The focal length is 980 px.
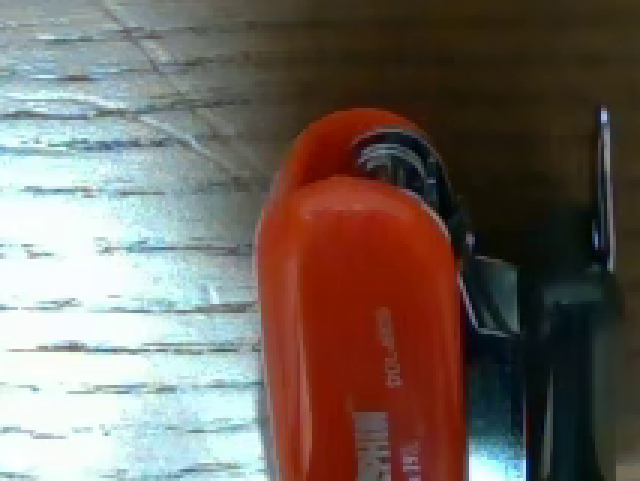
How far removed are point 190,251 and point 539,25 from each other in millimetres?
39

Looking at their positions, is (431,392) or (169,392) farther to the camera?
(169,392)

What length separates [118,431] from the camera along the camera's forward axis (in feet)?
0.343

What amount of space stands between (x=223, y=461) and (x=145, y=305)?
0.064ft

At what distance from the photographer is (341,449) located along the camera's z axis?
7.4 centimetres

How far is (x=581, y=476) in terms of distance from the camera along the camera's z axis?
7.9cm

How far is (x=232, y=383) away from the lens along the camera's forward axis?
10.2cm

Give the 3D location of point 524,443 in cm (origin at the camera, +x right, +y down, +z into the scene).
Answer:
(1.8, 1.7, 8.3)

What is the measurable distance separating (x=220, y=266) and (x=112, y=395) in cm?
1.8

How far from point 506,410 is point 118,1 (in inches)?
1.91

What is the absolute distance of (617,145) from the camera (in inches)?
3.50

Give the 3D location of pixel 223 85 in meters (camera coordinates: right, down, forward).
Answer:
(-0.008, -0.014, 0.089)

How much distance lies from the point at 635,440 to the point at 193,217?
52 mm

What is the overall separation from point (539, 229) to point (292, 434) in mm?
33

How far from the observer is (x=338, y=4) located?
0.086 metres

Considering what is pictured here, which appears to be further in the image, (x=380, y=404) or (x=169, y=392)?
(x=169, y=392)

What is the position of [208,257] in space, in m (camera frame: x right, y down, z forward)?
(-0.010, 0.002, 0.096)

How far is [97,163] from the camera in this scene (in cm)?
9.3

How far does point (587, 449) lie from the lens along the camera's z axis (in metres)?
0.080

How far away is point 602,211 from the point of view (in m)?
0.090
